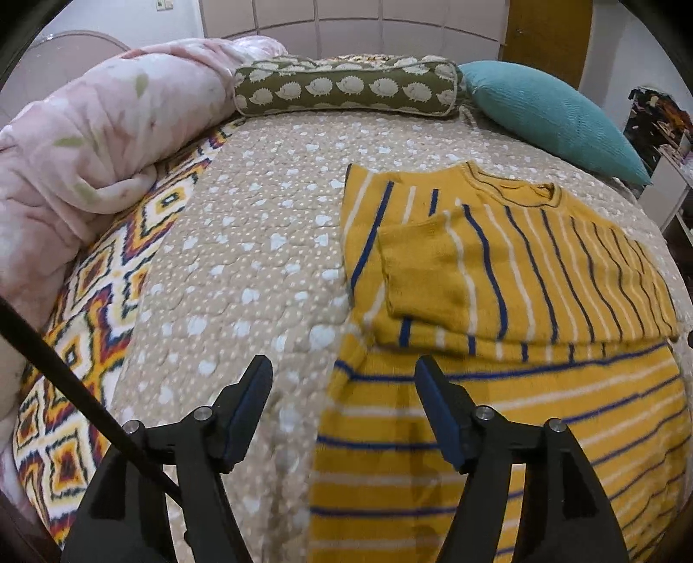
camera depth of the mustard-yellow sweater @ <519, 276>: 15.9 cm
line length the green hedgehog bolster @ <346, 88> to the mustard-yellow sweater @ <519, 276>: 38.0 cm
depth reading for the beige dotted quilt @ <260, 242>: 22.4 cm
the green hedgehog bolster @ <346, 88> distance from lens: 33.7 cm
